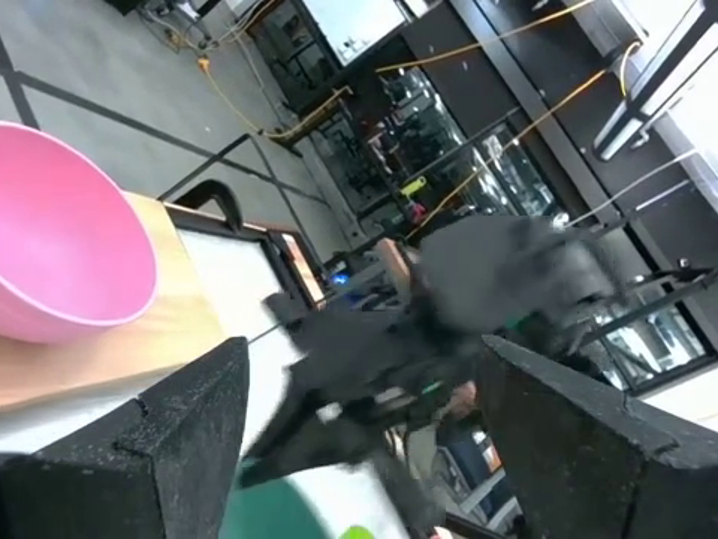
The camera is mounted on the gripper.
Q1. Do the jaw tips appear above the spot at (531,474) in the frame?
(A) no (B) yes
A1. (B)

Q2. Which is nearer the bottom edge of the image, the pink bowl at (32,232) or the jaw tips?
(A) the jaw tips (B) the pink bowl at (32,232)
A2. (A)

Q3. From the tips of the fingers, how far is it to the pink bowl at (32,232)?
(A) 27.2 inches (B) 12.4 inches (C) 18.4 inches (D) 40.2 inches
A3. (B)

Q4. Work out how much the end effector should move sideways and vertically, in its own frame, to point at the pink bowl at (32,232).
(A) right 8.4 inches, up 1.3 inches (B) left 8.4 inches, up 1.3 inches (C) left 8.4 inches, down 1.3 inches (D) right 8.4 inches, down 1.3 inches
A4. (C)

